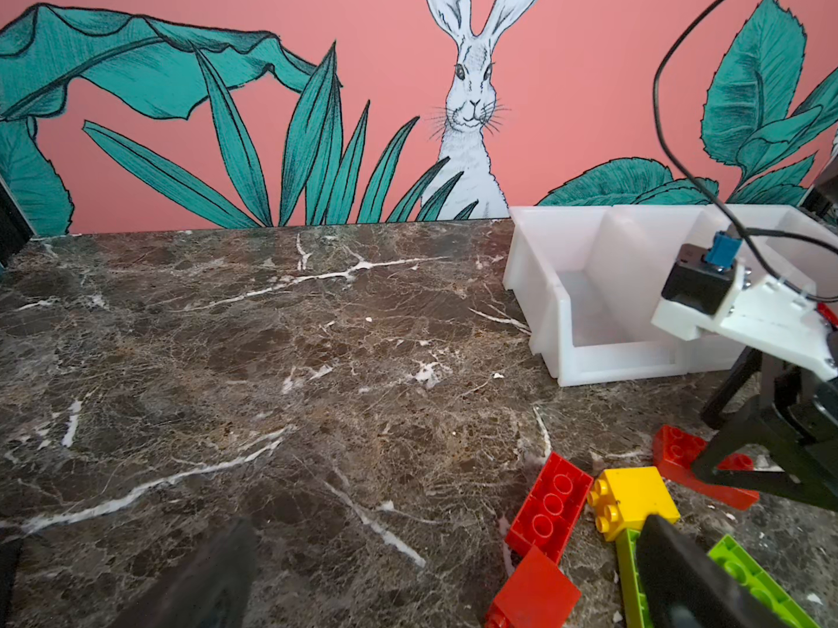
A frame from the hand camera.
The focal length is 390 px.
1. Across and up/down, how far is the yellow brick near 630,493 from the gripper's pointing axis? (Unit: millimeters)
It's 122mm to the right and 125mm down.
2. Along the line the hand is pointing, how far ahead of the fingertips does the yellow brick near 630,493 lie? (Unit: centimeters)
Roughly 11.6cm ahead of the tips.
